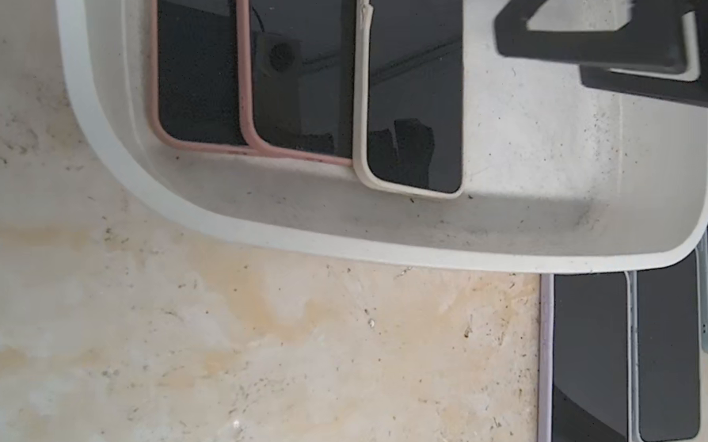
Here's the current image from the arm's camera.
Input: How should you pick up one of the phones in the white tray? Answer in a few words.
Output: Gently, by its case edges
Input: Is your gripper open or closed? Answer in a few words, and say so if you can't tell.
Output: Can't tell from this view
Input: What depth would a depth sensor at the camera report for the cream case @ x=412, y=59?
Output: 29.8 centimeters from the camera.
Input: From this vantage point, how far off is the point at x=226, y=145?
Output: About 27.0 centimeters from the camera.
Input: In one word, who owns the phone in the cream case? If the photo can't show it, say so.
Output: Unknown
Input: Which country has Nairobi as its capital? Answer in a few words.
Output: Kenya, in East Africa
